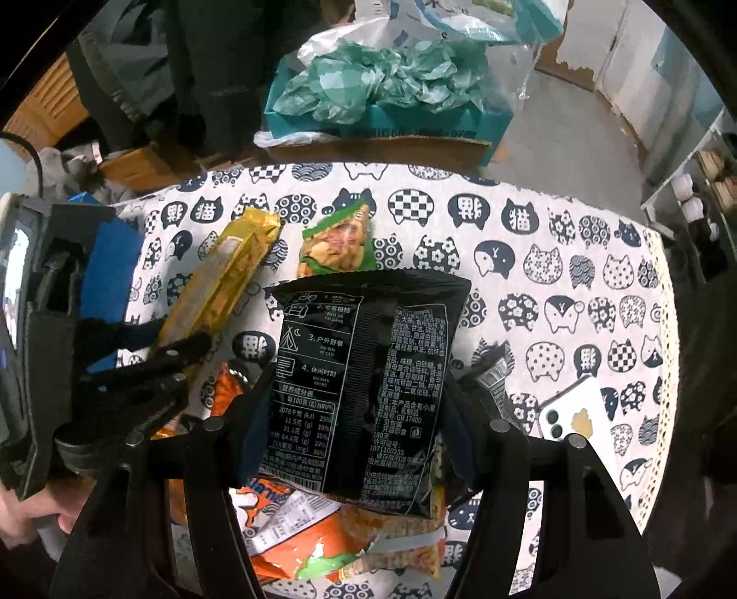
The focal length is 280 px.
Question: What's the distance to the white phone @ (576, 409) from the camera position in centimetres? A rough figure will do. Reply in plain English.
Answer: Close to 18 cm.

Question: Report the point-to-point distance between the black snack bag @ (364, 382) and the white phone @ (576, 409). In centimetres, please. A rough figure will do. Reply in plain English.
Answer: Best guess: 22 cm.

Question: distance camera the black snack bag @ (364, 382)
In centimetres, please. A rough figure will do. Reply in plain English.
Answer: Somewhere near 10 cm.

Question: Of the point at (146, 372) and the point at (572, 347), which sits deeper in the scene? Reply in plain English.
Answer: That would be the point at (572, 347).

Question: Which is at less depth: the point at (324, 325) or the point at (482, 463)? Reply in plain English.
Answer: the point at (482, 463)

